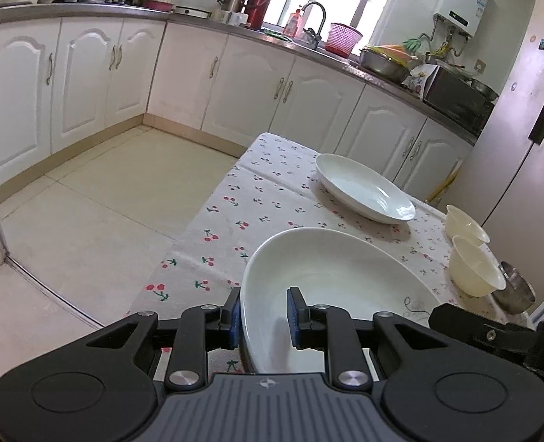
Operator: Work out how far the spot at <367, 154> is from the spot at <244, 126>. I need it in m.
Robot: Roughly 0.721 m in a straight line.
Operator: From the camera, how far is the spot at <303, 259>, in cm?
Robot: 20.7 cm.
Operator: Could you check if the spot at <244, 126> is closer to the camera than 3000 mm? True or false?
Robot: True
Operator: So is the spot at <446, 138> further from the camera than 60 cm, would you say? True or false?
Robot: True
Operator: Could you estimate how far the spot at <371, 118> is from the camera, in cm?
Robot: The spot at <371, 118> sits about 147.5 cm away.
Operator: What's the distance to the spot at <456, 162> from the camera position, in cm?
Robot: Around 148.6 cm.
